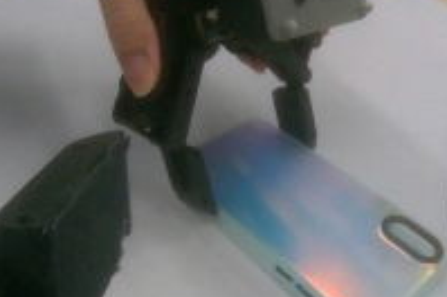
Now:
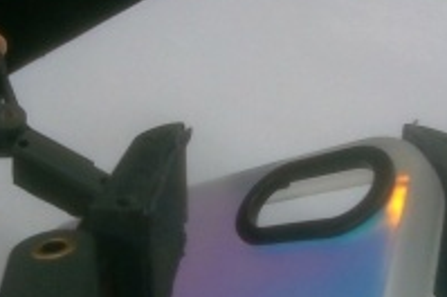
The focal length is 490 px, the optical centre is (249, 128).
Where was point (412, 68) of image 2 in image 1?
[416, 47]
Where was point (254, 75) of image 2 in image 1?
hidden
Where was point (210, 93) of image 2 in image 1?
hidden
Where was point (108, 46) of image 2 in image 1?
out of view
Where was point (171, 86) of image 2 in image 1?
hidden
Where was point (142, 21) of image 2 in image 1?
out of view
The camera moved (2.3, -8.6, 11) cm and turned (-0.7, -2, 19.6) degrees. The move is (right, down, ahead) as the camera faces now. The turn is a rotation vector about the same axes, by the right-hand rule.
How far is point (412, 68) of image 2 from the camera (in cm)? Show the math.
Match in image 1: (416, 47)
Lens distortion: small
Corrected for the turn = (416, 47) rotated by (0.7, 2, -19.6) degrees = (397, -15)
Parallax in y = -15 - 68 = -83 px
Pixels from centre = -15 - 128 = -143 px
Depth = (focal length * move down - pixels from centre * move ahead) / parallax = (490 * (-8.6) - (-143) * 11) / (-83) = (-4214 - (-1573)) / (-83) = -2641 / (-83) = 31.8 cm
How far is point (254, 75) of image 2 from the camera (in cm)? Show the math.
Match in image 1: hidden, so can't triangulate
Depth by eye ≈ 35.0 cm
